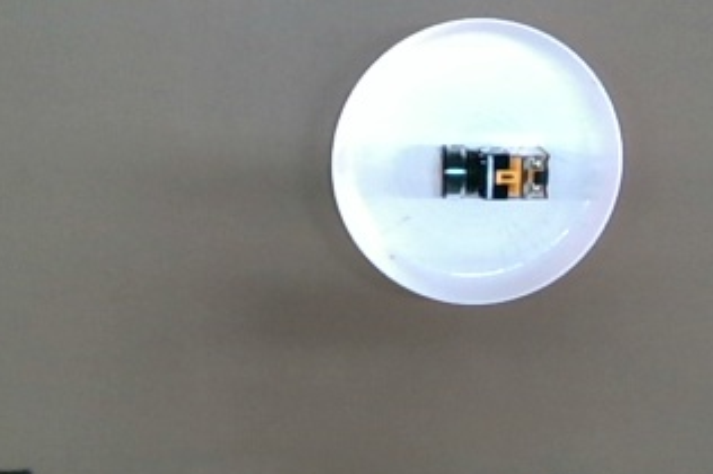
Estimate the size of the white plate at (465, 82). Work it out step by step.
Real span ≈ 18.5 cm
Opposite edges: (332, 161), (621, 161)
Apparent span = 621 − 332 = 289 px
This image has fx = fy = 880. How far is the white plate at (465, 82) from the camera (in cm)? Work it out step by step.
Distance from the camera = focal length × real span ÷ apparent span = 880 × 18.5 ÷ 289 = 56.3 cm
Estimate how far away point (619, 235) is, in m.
0.583
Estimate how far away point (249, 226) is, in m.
0.584
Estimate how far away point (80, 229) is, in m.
0.584
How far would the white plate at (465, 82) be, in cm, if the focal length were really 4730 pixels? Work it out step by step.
Distance from the camera = focal length × real span ÷ apparent span = 4730 × 18.5 ÷ 289 = 302.8 cm
